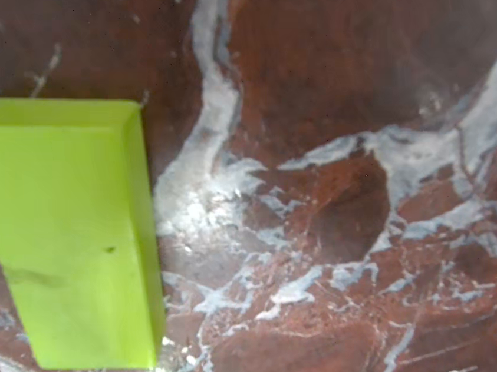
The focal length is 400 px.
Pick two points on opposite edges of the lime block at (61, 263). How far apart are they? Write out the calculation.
True size ≈ 6.2 cm
Endpoints: (43, 99), (74, 370)
Apparent size = √((74 − 43)² + (370 − 99)²) = 273 px
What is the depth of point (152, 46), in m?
0.077
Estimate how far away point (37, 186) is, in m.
0.075
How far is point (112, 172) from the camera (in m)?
0.075
